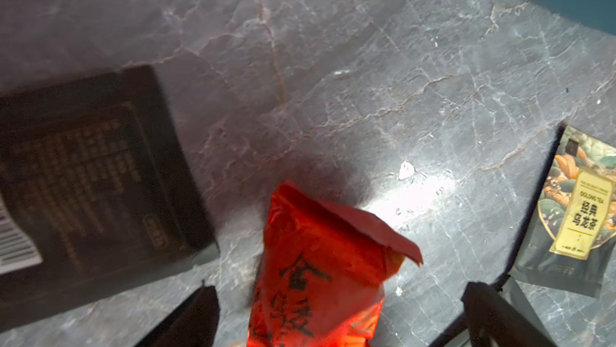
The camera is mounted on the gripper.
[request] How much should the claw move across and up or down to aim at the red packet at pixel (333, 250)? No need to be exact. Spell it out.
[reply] Left: zero centimetres, up: two centimetres
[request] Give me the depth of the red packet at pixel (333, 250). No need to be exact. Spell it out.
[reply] Eight centimetres
